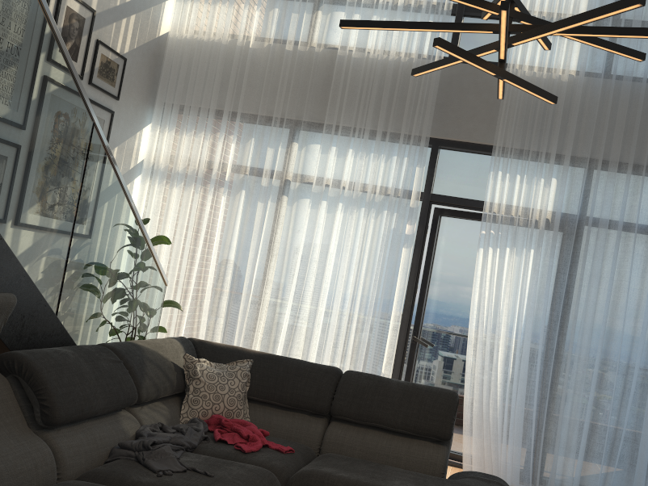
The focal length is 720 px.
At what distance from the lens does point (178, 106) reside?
19.5ft

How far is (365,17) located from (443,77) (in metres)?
0.77

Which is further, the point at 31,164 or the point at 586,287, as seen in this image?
the point at 586,287

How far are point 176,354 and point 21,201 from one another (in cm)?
125

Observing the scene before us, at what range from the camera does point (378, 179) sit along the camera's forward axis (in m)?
5.54

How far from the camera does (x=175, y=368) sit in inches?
145

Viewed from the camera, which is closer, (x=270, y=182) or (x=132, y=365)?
(x=132, y=365)

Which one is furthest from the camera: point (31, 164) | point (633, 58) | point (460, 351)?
point (460, 351)

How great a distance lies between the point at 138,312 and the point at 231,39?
290 centimetres

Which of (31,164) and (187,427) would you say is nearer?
(31,164)

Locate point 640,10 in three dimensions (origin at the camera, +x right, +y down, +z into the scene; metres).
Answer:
(2.30, -1.69, 5.17)

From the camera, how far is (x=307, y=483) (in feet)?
9.99

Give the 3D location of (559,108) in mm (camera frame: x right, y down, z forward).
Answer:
(1726, -985, 5221)

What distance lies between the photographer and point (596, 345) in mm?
5057

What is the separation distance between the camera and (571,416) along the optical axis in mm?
5035

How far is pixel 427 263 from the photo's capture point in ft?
19.1

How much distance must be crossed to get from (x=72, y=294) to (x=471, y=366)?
292cm

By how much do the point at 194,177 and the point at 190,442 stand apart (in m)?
3.13

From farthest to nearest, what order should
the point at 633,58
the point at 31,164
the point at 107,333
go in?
1. the point at 107,333
2. the point at 31,164
3. the point at 633,58

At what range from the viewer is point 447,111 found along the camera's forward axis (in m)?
5.62

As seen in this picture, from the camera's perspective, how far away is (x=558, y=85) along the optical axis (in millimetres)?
5363

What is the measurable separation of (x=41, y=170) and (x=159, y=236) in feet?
8.59

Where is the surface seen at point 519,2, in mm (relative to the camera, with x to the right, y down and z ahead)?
(647, -799, 2371)
